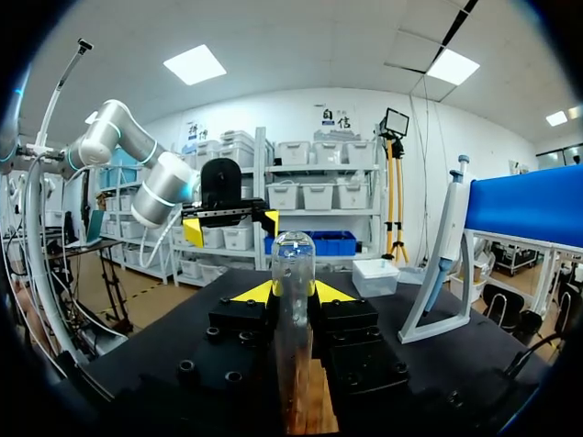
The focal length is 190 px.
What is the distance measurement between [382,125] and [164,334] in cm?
186.8

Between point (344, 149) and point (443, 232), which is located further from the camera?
point (344, 149)

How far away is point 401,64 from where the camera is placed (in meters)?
1.421

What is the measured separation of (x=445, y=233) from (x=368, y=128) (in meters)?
2.408

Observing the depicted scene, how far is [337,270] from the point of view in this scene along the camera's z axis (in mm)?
2039

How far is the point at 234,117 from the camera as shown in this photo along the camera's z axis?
2.378 metres

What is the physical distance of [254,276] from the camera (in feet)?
2.061

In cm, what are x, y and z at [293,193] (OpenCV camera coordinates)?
(1.6, -22.7, 173.1)

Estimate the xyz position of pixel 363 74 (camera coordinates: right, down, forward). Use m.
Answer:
(0.884, -1.777, 1.794)

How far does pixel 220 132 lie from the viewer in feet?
7.914

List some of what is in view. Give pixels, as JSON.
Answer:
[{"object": "tube", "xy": [293, 274]}]

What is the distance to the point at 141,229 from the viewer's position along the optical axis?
7.968 feet

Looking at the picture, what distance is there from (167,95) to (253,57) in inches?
57.38

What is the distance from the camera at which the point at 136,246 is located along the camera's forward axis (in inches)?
95.48

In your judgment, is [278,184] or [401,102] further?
[401,102]

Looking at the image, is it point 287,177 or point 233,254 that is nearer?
point 233,254

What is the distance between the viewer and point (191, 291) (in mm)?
1956

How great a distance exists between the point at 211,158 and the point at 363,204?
1.615m
